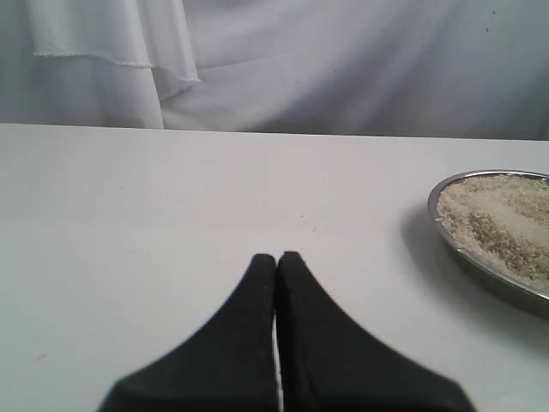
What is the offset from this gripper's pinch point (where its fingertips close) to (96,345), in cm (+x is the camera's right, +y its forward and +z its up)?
(-13.9, 21.2, -9.1)

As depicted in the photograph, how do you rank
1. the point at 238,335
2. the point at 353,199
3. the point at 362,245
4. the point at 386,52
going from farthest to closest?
the point at 386,52
the point at 353,199
the point at 362,245
the point at 238,335

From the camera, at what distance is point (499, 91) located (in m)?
0.841

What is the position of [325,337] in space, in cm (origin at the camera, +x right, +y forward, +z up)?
(0.9, 7.4, -2.6)

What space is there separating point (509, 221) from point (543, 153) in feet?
0.981

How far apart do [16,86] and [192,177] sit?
1.381 feet

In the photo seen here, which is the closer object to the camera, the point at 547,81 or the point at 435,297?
the point at 435,297

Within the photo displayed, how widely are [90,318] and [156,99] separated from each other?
1.513 ft

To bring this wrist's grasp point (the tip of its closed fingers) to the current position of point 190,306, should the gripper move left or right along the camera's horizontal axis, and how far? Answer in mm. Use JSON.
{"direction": "left", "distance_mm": 73}

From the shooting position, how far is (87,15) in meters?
0.660

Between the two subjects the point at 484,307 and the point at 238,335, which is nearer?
the point at 238,335

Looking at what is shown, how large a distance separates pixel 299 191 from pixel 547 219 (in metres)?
0.262

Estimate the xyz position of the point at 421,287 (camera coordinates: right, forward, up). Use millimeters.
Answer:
(134, 383, -91)

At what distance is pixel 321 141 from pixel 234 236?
27.7 cm

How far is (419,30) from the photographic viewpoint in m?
0.778

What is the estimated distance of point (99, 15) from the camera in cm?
65.6

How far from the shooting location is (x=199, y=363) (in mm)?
65

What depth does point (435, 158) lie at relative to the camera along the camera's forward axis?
61.6 cm

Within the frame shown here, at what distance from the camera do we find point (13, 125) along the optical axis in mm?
684

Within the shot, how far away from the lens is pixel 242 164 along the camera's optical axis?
0.589 m

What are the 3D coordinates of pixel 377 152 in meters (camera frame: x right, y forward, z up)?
(0.156, 0.630, 0.052)

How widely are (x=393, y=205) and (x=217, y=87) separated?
1.356ft

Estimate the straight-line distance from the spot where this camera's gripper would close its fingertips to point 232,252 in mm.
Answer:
307

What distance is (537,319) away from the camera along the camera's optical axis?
35.2 centimetres

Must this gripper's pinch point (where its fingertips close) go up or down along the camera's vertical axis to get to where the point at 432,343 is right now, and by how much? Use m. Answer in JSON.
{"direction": "down", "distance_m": 0.091}

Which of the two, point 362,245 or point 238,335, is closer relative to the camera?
point 238,335

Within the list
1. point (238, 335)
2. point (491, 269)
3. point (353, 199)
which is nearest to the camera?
point (238, 335)
